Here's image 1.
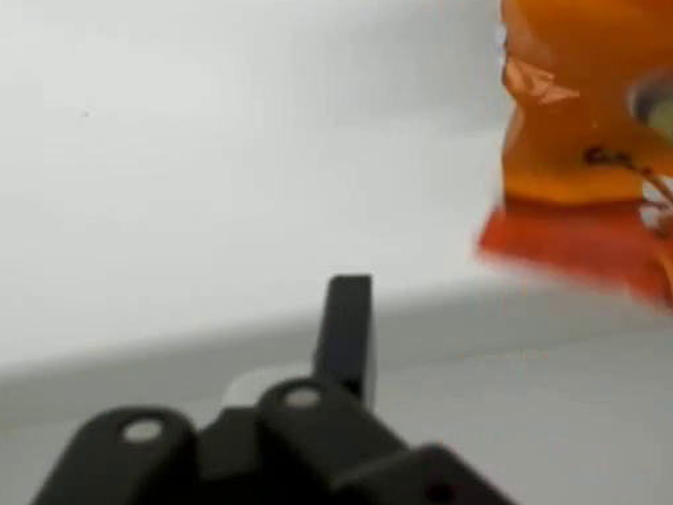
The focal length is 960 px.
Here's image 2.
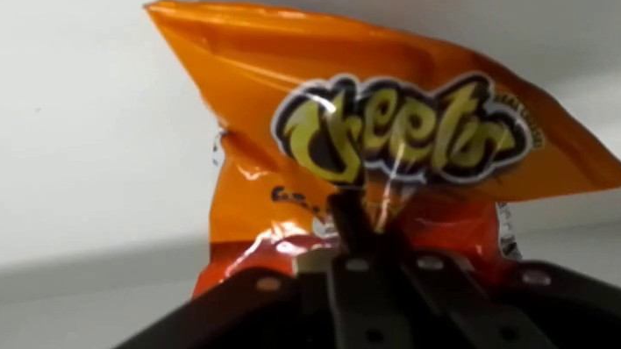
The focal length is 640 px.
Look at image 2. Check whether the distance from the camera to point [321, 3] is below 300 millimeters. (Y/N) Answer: Y
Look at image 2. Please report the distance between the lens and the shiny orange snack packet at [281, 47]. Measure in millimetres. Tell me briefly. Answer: Maybe 149 millimeters.
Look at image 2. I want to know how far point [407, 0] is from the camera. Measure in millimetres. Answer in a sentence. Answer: The camera is 178 millimeters from point [407, 0].
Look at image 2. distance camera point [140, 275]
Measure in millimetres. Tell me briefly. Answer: About 425 millimeters from the camera.
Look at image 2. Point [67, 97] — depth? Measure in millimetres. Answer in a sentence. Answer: Point [67, 97] sits about 209 millimeters away.
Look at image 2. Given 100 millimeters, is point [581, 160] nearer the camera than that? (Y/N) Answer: N
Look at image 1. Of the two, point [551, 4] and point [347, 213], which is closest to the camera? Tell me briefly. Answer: Looks like point [551, 4].
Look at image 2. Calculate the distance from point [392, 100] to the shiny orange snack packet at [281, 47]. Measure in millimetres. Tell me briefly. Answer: Looks like 28 millimeters.
